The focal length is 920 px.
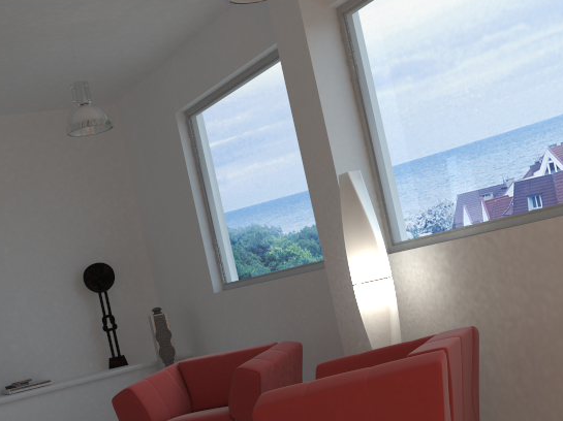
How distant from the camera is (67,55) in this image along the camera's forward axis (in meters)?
8.11

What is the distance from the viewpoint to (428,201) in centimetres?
614

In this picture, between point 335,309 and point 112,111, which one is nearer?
point 335,309

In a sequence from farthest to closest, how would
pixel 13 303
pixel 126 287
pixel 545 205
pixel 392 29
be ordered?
pixel 126 287, pixel 13 303, pixel 392 29, pixel 545 205

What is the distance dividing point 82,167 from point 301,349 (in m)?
4.29

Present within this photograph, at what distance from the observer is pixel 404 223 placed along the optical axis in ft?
21.0

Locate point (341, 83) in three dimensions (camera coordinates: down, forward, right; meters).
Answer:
(-0.90, 6.59, 0.43)

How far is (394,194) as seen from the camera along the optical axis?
644cm

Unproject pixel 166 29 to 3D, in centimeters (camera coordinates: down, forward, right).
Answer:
(-155, 800, -99)

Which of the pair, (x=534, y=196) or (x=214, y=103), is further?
(x=214, y=103)

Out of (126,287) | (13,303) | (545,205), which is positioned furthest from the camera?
(126,287)

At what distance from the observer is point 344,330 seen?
21.8 feet

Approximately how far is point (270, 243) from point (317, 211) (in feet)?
4.69

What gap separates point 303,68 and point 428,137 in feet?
3.66

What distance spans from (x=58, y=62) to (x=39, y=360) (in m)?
3.16

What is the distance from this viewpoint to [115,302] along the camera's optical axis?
32.7ft

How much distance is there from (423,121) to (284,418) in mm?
2645

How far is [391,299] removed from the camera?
5883 millimetres

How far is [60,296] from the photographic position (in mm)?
9679

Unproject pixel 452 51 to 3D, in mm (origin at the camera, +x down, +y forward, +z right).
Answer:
(-982, 5731, 1059)

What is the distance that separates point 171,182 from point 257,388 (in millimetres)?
3818

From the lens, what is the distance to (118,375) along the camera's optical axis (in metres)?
9.21

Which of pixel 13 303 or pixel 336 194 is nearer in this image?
pixel 336 194
